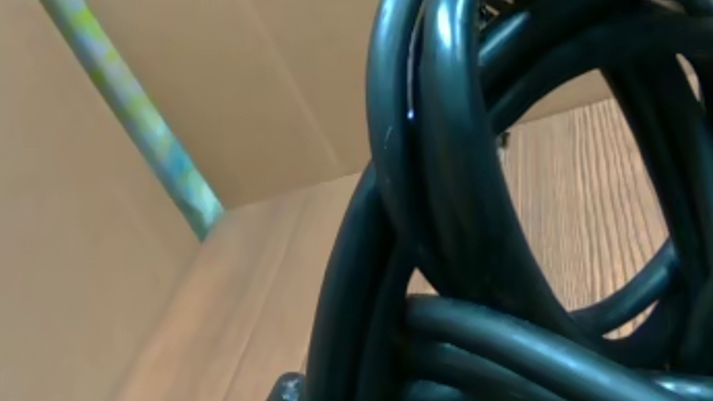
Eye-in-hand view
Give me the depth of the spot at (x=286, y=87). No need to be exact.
Maybe 0.88 metres.
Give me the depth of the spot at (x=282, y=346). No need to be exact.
Maybe 0.71 metres.
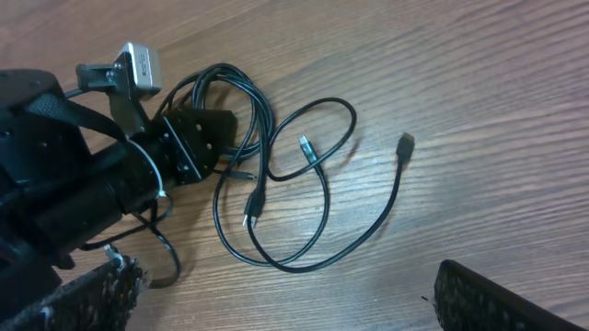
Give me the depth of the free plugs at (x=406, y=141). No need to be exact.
Maybe 0.30 metres.
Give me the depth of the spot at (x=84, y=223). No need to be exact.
Maybe 0.20 metres.
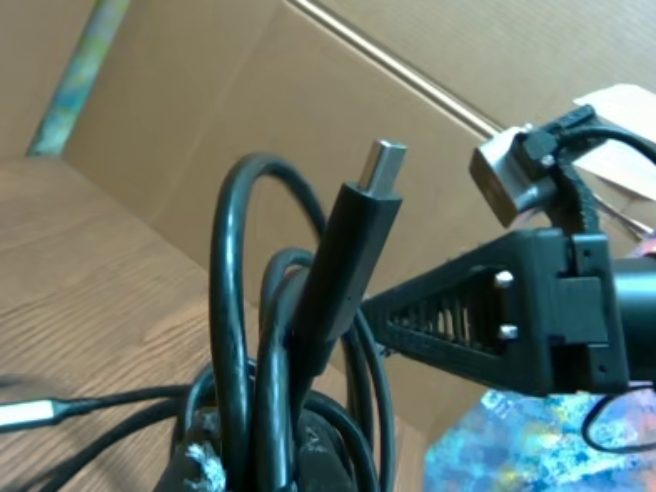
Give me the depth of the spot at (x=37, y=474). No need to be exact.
Maybe 0.44 metres.
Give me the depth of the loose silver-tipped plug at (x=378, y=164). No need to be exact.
Maybe 0.08 metres.
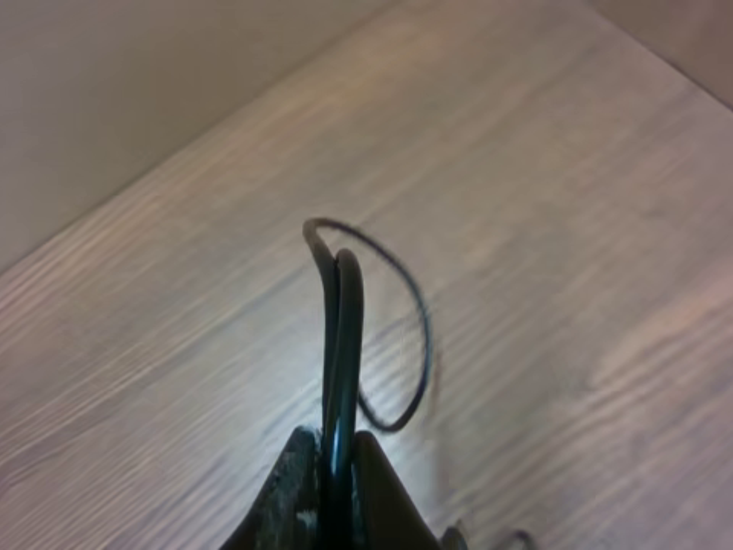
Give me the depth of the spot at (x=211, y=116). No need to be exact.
Maybe 0.45 metres.
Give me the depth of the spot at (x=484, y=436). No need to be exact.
Maybe 0.36 metres.
